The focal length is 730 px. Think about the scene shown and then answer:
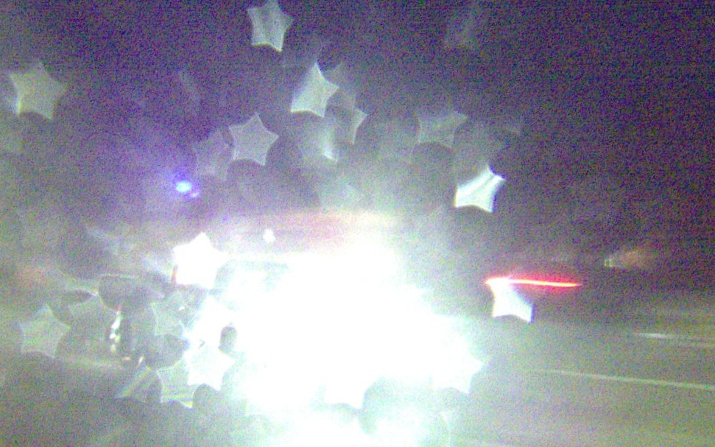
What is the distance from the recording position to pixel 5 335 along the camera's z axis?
13.6m

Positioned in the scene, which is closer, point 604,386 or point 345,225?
point 604,386

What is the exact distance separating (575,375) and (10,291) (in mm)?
21455

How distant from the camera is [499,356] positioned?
1074 centimetres

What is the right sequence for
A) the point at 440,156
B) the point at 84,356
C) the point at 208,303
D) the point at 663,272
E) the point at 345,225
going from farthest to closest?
the point at 440,156, the point at 345,225, the point at 663,272, the point at 84,356, the point at 208,303

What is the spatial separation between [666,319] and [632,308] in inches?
22.6

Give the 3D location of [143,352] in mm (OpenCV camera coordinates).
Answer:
(-2677, 1571, 8898)

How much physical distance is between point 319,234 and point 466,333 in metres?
19.1

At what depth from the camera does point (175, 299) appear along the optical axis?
916 cm

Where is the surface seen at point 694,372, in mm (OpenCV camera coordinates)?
(3925, 1723, 9286)

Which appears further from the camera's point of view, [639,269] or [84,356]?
[639,269]

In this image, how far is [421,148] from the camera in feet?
239

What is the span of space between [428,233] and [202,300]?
78.2 feet

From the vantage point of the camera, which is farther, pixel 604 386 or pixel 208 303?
pixel 208 303

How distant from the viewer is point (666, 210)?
6678cm

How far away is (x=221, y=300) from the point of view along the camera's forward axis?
30.5 feet

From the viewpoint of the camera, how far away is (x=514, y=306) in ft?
48.4

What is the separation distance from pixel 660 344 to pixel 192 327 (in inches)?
287

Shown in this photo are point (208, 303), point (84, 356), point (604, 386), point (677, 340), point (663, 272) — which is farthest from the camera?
point (663, 272)

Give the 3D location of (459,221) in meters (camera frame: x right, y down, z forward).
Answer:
(5.87, -0.11, 45.24)

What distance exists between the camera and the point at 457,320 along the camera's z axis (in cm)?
1523

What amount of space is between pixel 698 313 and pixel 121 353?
9469 mm

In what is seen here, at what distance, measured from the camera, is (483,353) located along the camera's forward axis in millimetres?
11051
